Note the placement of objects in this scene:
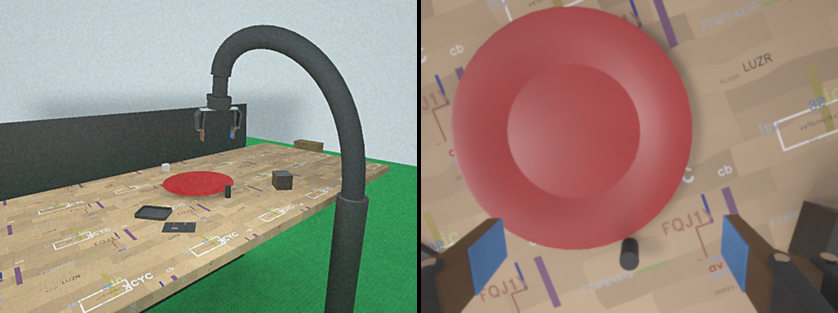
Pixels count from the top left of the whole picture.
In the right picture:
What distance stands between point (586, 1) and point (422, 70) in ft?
0.662

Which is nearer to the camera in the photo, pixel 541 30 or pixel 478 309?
pixel 541 30

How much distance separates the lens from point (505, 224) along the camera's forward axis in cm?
29.9

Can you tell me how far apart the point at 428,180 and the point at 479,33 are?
179 millimetres

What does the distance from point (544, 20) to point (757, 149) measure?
0.271 m

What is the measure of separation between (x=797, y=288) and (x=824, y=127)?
294 millimetres

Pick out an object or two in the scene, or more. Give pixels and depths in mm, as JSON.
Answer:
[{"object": "cylinder", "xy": [629, 254], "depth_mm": 277}, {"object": "block", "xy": [815, 231], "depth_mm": 278}, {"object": "plate", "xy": [571, 127], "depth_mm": 303}]

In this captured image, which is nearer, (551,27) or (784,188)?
(551,27)

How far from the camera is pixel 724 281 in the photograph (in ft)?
1.043

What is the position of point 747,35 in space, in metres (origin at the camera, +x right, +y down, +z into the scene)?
(0.129, -0.132, 0.296)

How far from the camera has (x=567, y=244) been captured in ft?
0.985

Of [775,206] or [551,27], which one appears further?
[775,206]

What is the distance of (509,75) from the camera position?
0.968ft

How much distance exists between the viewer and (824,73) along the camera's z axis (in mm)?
297

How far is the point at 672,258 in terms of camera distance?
0.317 metres

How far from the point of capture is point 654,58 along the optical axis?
28.4 cm

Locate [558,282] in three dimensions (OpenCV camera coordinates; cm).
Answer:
(-8.4, 15.0, 32.2)

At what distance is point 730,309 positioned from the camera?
1.052 ft
